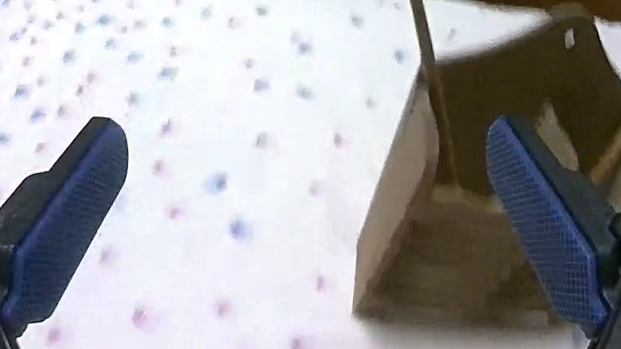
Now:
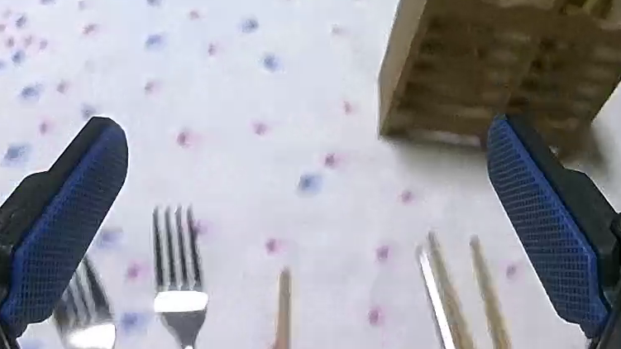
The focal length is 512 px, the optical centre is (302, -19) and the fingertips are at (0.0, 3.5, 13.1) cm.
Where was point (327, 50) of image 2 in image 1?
[302, 213]
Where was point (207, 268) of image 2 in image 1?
out of view
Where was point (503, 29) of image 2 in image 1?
[497, 229]
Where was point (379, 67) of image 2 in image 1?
[357, 235]
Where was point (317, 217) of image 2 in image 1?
out of view
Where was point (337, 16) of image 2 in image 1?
[316, 170]
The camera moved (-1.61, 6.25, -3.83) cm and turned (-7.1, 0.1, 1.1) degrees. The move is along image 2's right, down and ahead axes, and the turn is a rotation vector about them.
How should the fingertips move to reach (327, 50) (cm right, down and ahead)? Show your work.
Same point in image 1: (302, 213)
Lens distortion: too large to triangulate
Estimated depth ≈ 36.5 cm
Right of the camera = (x - centre x) * depth / focal length = (327 - 302) * 36.5 / 512 = 1.8 cm
Down from the camera = (y - centre y) * depth / focal length = (50 - (-19)) * 36.5 / 512 = 4.9 cm
From the fingertips = (right, down, depth) - fingertips = (1.8, 4.9, 36.5) - (0.0, 3.5, 13.1) = (1.8, 1.4, 23.4) cm
Between the fingers? no
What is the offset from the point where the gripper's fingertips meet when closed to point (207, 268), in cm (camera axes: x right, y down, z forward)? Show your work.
Same point in image 1: out of view, so can't triangulate
Estimated depth ≈ 21.5 cm
Right of the camera ≈ -4.5 cm
Down from the camera ≈ 13.7 cm
From the fingertips = (right, down, depth) - fingertips = (-4.5, 13.7, 21.5) - (0.0, 3.5, 13.1) = (-4.5, 10.2, 8.4) cm
Between the fingers? no
